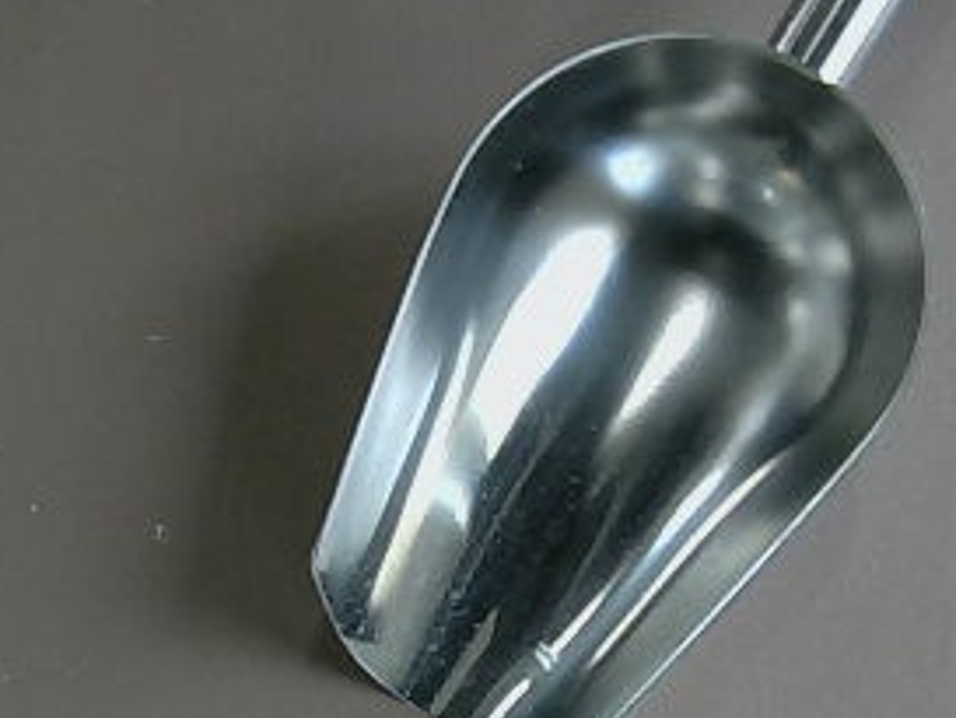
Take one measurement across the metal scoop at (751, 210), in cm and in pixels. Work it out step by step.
Physical span ~ 9.0 cm
Endpoints: (497, 113), (922, 276)
Span in pixels = sqrt((922 - 497)**2 + (276 - 113)**2) = 455 px
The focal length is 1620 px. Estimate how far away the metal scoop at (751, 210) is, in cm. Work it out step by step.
Depth = focal length * physical span / span in pixels = 1620 * 9.0 / 455 = 32.0 cm
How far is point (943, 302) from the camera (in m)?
0.36
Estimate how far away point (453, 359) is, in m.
0.33
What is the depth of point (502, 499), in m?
0.33
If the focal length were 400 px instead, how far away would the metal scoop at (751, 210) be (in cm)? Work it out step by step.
Depth = focal length * physical span / span in pixels = 400 * 9.0 / 455 = 7.9 cm
